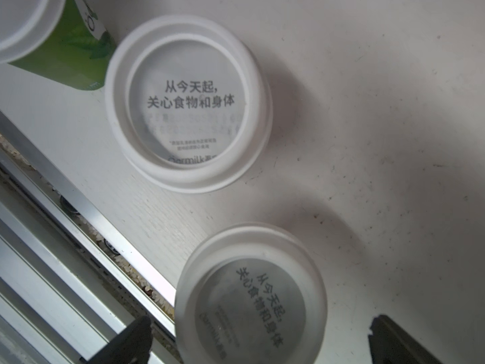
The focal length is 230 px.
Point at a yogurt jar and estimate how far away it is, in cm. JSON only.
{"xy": [189, 106], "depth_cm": 10.2}
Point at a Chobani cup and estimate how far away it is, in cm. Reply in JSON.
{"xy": [50, 36], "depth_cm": 10.9}
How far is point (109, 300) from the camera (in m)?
0.173
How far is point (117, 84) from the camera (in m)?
0.091
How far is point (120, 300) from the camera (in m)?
0.181
